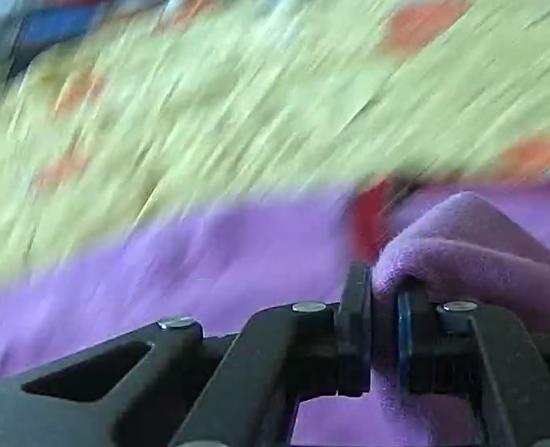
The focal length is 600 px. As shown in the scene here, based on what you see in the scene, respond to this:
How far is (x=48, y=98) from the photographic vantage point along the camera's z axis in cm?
71.3

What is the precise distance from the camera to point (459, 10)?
0.59 m

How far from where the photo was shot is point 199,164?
0.47 m

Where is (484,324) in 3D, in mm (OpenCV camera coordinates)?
(32, 16, 90)

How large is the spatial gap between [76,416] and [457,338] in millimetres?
59

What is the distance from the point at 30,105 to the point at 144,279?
0.46m

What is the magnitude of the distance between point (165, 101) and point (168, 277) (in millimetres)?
300

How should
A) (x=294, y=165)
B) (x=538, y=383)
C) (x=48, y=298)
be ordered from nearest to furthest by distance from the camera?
1. (x=538, y=383)
2. (x=48, y=298)
3. (x=294, y=165)

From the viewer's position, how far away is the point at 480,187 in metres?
0.33

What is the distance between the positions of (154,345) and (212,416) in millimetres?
22

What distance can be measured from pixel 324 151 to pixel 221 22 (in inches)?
16.77

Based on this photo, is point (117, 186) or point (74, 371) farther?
point (117, 186)

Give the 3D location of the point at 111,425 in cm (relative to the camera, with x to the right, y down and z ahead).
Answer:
(-2.0, 2.4, 6.7)

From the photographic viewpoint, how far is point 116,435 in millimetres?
66

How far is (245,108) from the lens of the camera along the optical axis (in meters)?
0.54

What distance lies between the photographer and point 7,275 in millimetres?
425

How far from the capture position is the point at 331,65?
560mm

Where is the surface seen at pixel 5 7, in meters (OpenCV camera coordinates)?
(-0.650, -0.470, 1.258)

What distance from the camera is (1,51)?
1076 mm

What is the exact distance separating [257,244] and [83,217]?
0.17 meters

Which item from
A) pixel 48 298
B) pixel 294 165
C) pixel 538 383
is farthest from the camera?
pixel 294 165

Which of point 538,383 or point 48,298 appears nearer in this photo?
point 538,383
